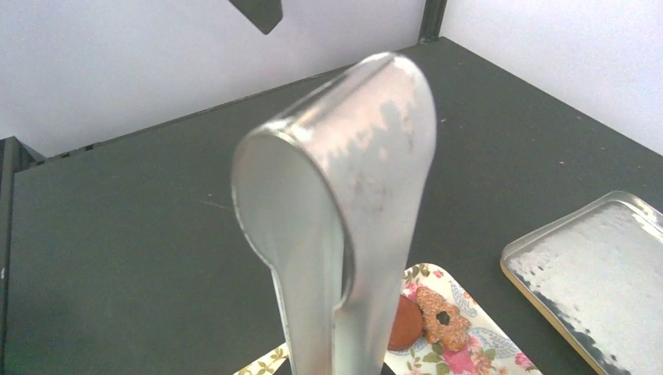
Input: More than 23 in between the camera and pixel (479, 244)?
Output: no
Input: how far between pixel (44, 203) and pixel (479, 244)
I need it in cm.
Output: About 47.3 cm apart.
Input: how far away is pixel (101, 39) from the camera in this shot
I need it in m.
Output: It's roughly 0.426 m from the lens.
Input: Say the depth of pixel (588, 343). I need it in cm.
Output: 27.0 cm or so.
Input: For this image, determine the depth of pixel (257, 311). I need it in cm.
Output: Looks like 29.2 cm.
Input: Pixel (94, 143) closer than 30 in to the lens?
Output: yes
